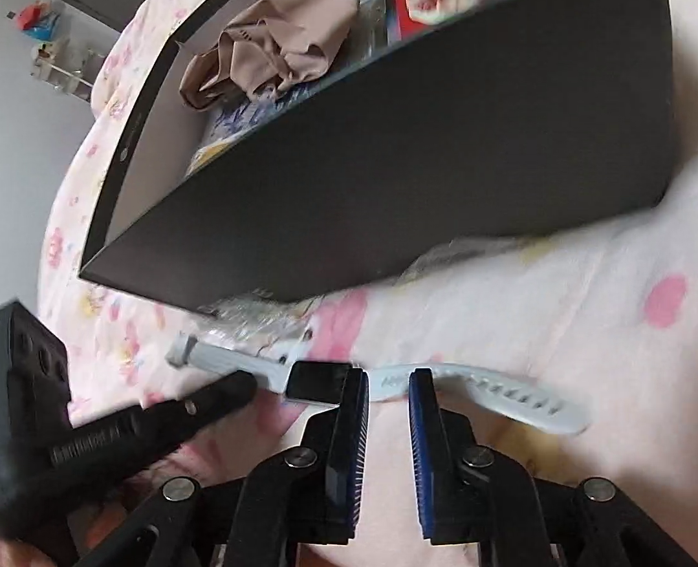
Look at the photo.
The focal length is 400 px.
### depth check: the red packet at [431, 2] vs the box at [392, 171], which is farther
Between the red packet at [431, 2] and the box at [392, 171], the object deeper in the scene is the red packet.

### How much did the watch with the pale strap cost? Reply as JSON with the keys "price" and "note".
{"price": null, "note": "I can't tell what the watch cost from a photo."}

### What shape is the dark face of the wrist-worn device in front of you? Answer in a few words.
Roughly rectangular.

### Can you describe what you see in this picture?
My gripper jaws are over a smartwatch or fitness band with a pale strap, lying on a pink-patterned cloth beside an open black box that holds a beige cloth and other items.

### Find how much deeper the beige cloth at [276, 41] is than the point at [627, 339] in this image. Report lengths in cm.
The additional distance from the camera to the beige cloth at [276, 41], beyond the point at [627, 339], is 11.8cm.

